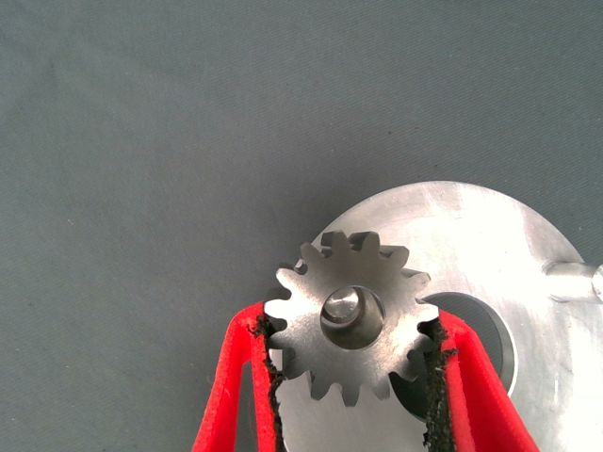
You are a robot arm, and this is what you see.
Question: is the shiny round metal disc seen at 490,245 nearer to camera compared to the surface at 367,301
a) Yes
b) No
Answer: b

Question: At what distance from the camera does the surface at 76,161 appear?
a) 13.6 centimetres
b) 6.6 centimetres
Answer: a

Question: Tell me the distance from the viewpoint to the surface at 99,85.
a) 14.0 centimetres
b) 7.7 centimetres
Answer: a

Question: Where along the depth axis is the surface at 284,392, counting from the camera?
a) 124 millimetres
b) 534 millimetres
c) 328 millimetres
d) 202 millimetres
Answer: a

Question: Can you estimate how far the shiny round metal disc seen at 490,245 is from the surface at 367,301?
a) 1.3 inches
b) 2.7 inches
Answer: b

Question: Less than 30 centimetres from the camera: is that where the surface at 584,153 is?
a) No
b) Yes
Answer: b

